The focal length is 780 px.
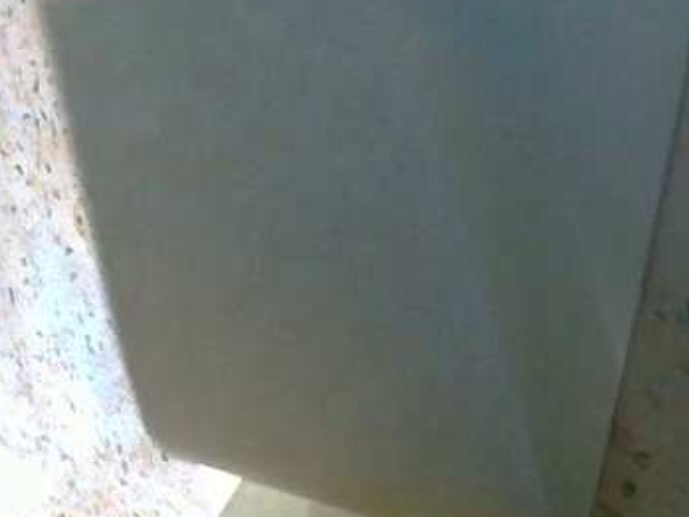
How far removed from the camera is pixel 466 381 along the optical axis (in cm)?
7.8

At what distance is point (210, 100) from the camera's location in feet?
0.322

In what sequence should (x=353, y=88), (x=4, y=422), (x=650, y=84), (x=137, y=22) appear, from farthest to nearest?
1. (x=4, y=422)
2. (x=137, y=22)
3. (x=353, y=88)
4. (x=650, y=84)

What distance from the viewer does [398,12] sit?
73 mm

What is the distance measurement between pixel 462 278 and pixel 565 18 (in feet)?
0.085

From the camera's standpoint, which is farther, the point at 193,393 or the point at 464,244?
the point at 193,393

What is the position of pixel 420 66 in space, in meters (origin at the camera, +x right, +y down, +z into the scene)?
(0.007, -0.018, 0.072)

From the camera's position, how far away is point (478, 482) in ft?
0.264

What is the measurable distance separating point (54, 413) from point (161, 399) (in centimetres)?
5.8

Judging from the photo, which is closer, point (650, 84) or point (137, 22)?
point (650, 84)

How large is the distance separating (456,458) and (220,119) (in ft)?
0.162

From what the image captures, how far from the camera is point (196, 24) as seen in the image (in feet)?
0.317

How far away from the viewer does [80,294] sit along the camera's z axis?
147 millimetres

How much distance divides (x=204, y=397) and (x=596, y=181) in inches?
2.99

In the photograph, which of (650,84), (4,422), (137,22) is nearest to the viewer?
(650,84)

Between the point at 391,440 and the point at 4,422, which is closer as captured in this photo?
the point at 391,440

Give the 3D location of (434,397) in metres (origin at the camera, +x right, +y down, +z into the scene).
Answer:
(0.010, 0.015, 0.082)

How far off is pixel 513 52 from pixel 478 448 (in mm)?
40

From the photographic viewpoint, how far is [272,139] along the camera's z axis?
0.091 m

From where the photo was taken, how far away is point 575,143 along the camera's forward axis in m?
0.062

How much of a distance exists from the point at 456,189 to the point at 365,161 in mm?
12

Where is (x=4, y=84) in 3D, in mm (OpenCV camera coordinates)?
(-61, -31, 147)

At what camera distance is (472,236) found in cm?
7.3
